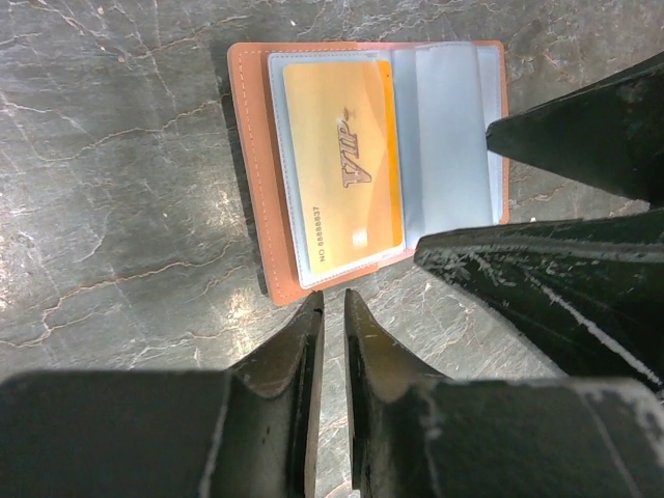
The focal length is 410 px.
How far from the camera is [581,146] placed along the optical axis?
179 mm

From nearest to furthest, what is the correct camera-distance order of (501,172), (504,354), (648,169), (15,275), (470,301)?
(15,275)
(648,169)
(501,172)
(470,301)
(504,354)

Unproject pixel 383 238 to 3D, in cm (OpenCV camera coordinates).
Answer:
(2.2, -0.6, 19.6)

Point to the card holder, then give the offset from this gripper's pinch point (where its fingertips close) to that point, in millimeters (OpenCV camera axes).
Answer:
[254, 156], offset (-30, -56, 8)

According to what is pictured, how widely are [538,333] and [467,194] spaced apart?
0.104m

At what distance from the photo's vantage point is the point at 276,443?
52 millimetres

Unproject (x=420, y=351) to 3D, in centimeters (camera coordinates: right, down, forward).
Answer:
(4.9, 6.0, 24.0)

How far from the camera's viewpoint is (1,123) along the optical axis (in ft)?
0.405

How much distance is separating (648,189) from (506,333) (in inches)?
5.37

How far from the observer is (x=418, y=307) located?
232 millimetres

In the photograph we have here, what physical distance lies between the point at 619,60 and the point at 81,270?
361 mm

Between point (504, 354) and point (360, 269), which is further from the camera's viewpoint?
point (504, 354)

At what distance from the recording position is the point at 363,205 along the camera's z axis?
185mm

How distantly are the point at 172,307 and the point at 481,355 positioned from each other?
0.664 feet

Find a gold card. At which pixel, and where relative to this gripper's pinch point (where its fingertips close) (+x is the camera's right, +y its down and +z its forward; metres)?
(348,171), offset (0.006, -0.054, 0.028)

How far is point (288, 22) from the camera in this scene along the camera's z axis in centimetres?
16.3

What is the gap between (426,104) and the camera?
0.642 feet

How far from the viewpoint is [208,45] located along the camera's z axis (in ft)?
0.489

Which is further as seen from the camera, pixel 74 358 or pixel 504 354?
pixel 504 354
